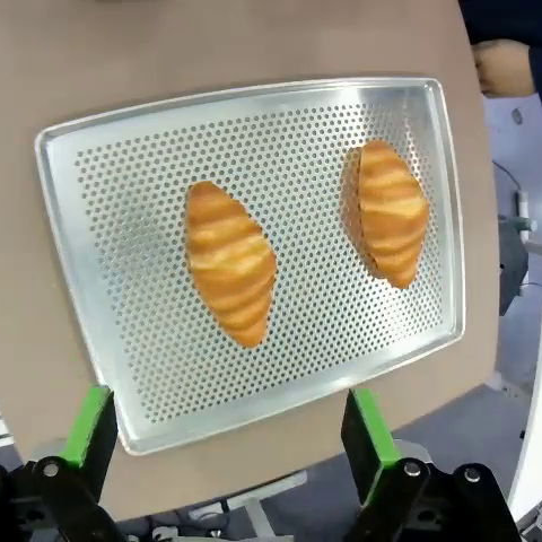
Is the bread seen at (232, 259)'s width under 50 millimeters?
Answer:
nope
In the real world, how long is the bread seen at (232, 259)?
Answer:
138 millimeters
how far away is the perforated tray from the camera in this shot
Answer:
326 millimeters
